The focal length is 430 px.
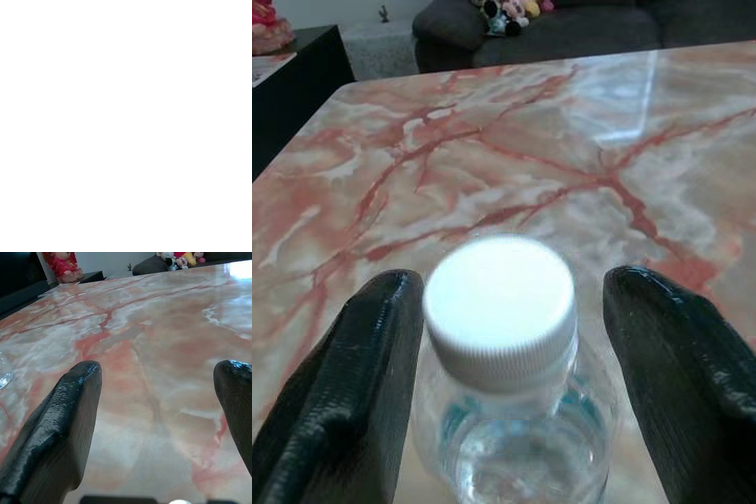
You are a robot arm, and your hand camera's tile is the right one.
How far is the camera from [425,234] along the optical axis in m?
0.319

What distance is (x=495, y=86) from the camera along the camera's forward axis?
0.523 metres

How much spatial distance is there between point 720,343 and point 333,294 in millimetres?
261

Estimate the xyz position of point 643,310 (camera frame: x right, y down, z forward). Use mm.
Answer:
(26, 11, 83)

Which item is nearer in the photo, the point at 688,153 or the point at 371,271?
the point at 371,271

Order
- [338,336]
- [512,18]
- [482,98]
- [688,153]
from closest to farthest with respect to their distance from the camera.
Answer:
[338,336] → [688,153] → [482,98] → [512,18]

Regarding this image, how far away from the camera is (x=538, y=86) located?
1.665ft

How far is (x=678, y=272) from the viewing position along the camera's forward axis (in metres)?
0.264

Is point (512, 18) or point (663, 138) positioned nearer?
point (663, 138)

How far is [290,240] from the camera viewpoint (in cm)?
33.2

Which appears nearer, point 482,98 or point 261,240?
point 261,240

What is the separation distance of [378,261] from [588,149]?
0.210 metres

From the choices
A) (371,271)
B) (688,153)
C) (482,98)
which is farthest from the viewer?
(482,98)

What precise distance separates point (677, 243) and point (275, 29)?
162.1cm

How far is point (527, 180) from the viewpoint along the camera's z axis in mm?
359

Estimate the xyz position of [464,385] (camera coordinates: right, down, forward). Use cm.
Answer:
(-0.8, 2.5, 8.1)

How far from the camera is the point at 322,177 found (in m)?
0.403

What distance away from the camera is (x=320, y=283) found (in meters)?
0.291

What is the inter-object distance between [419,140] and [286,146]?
0.162 m

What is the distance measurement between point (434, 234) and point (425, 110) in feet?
0.775

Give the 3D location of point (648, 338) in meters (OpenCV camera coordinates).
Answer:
(0.027, 0.016, 0.080)

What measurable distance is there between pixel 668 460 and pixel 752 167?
32.6cm

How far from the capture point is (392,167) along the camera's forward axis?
1.321ft
